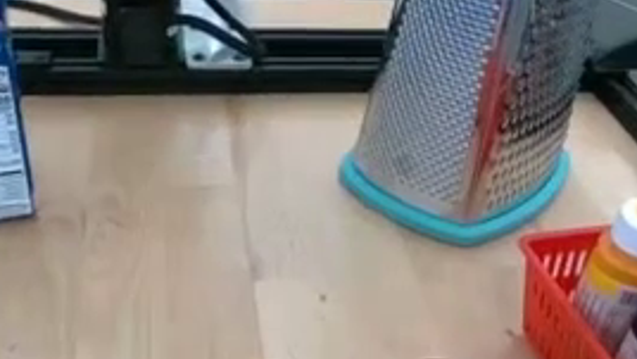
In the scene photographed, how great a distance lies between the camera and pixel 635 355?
1.086ft

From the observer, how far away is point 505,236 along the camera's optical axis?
0.480 metres

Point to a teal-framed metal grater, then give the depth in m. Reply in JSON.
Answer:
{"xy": [483, 43], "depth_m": 0.420}

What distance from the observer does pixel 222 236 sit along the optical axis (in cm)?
45.2

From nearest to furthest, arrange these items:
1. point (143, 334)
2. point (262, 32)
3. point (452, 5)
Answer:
point (143, 334) < point (452, 5) < point (262, 32)

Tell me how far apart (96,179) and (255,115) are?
136mm

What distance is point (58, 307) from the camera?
1.282ft

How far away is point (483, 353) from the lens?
39.7cm

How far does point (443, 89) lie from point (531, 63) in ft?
0.158

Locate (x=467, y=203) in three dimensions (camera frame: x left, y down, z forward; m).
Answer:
(-0.087, 0.015, 0.463)

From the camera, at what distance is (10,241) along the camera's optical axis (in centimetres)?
43.1

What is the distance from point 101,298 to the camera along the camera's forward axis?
401 millimetres

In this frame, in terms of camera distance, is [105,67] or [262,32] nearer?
[105,67]

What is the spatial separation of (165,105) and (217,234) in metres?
0.153

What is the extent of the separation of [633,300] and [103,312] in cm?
25.6

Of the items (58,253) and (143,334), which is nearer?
(143,334)

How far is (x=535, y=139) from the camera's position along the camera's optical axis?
0.468 m

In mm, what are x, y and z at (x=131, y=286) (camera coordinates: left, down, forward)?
(102, 58, 410)
